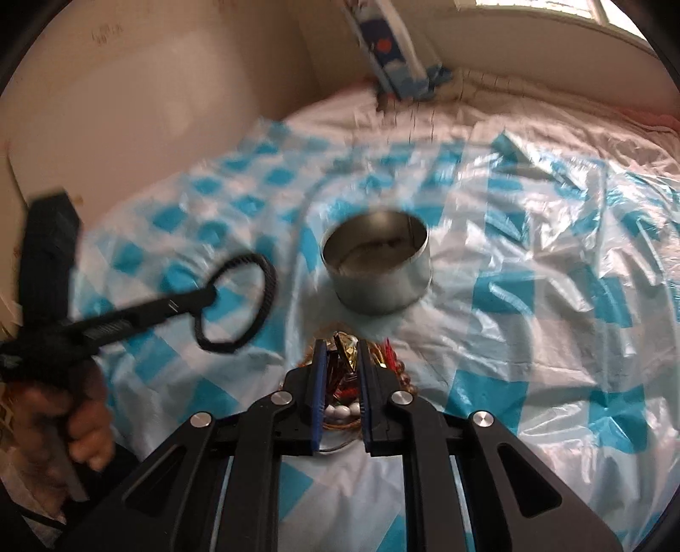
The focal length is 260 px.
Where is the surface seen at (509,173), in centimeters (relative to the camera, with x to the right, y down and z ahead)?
(28.0, -18.8, 34.1)

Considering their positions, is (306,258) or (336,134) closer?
(306,258)

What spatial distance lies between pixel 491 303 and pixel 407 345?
8.0 cm

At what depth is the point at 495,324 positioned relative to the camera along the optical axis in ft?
0.59

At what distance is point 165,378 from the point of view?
21.8 cm

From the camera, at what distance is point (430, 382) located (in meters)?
0.17

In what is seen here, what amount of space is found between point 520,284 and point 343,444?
191mm

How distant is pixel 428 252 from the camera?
21.5 centimetres

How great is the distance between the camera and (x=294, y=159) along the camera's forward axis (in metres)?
0.55

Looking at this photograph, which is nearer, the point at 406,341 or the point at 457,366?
the point at 457,366

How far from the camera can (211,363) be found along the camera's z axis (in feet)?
0.73

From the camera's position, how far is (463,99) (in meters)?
0.71

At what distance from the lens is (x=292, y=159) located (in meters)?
0.55

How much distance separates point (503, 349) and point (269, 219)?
389 millimetres

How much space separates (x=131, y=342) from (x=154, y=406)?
142 millimetres

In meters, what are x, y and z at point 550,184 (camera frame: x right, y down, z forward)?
(0.320, -0.154, 0.282)

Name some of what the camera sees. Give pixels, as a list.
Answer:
- tin [378,270]
- bracelet [236,302]
